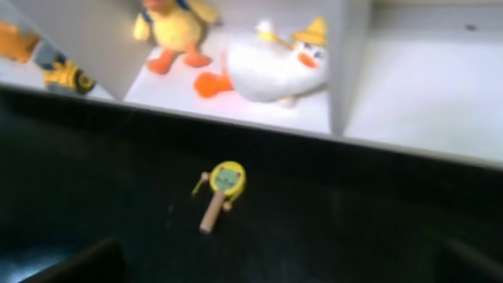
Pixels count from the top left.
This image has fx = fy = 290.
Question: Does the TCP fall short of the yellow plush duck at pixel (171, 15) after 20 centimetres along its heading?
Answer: yes

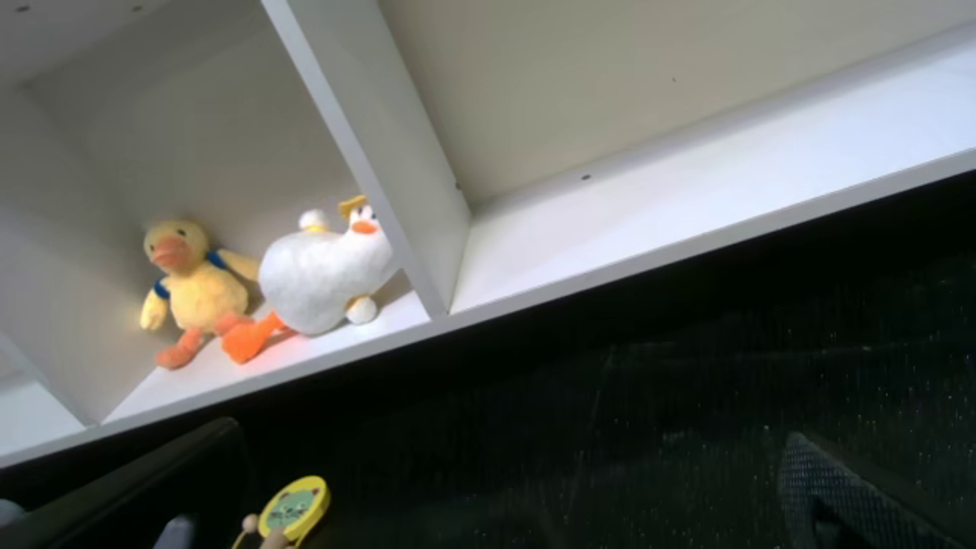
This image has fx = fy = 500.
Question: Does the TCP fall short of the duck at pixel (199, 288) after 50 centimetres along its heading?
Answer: no

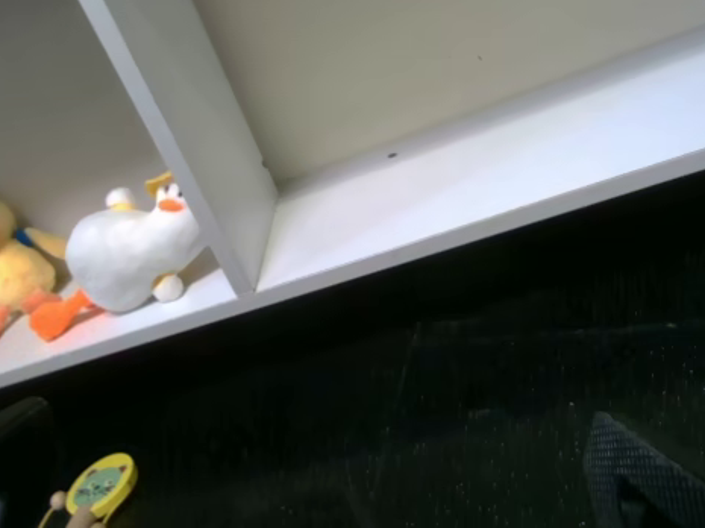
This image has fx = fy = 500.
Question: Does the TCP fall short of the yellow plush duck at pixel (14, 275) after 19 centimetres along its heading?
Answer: yes

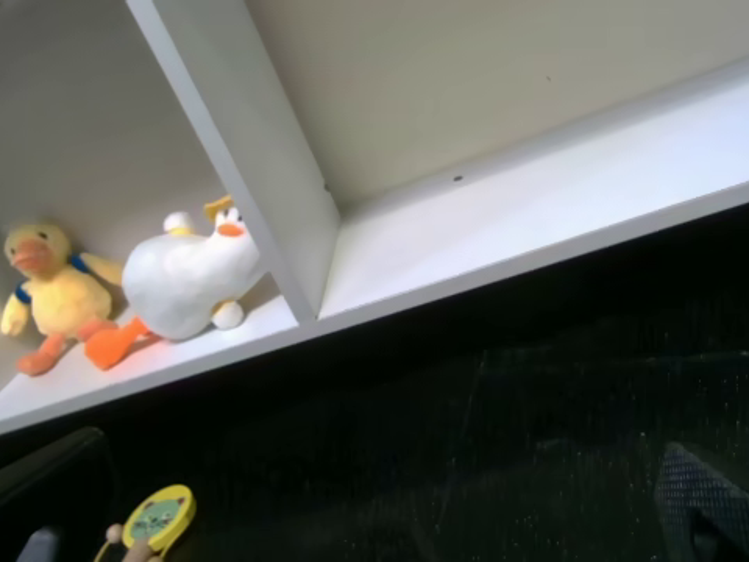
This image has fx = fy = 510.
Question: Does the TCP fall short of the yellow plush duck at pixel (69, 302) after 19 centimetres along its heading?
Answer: yes

